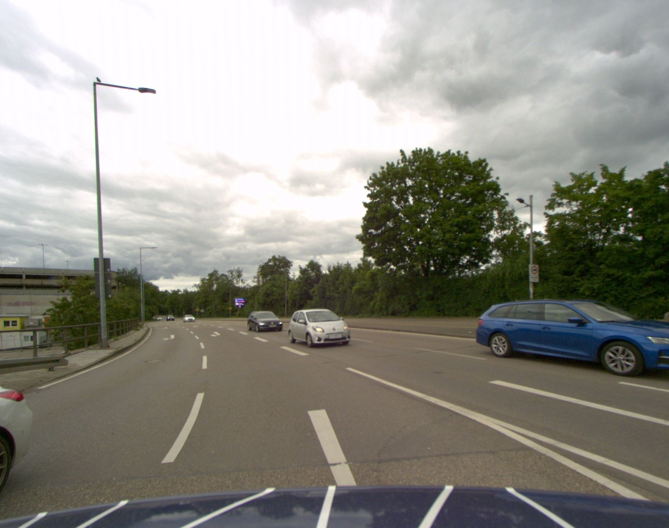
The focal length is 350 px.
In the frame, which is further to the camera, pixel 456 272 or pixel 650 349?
pixel 456 272

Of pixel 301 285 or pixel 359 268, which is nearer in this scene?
pixel 359 268

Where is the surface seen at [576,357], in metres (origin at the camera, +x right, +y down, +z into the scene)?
(4.85, 1.87, 6.78)

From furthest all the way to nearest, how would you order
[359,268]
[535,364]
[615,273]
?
1. [359,268]
2. [615,273]
3. [535,364]

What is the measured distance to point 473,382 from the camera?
671 cm

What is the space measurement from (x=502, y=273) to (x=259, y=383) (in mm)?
22695

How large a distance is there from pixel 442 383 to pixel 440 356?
3.42m

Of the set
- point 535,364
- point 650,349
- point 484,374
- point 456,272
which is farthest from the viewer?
point 456,272

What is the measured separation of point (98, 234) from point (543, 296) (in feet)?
85.2

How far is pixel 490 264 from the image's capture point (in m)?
30.4

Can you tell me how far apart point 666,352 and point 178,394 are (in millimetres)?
9011

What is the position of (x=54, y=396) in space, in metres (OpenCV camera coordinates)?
(-5.84, 2.77, 6.86)

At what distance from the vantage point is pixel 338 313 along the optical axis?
48.2 m

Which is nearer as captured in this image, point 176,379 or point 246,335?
point 176,379

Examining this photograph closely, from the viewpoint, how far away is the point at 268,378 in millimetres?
7825

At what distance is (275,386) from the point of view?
22.9 ft

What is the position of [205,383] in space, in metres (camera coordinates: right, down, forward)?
(-2.97, 2.75, 7.66)

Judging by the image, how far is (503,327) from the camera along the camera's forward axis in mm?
8547

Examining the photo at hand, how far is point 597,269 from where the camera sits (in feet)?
70.0

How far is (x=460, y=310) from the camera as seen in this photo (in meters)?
30.0

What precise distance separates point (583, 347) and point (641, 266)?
17813 mm

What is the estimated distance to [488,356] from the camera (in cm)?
885

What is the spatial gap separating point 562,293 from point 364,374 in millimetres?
20382
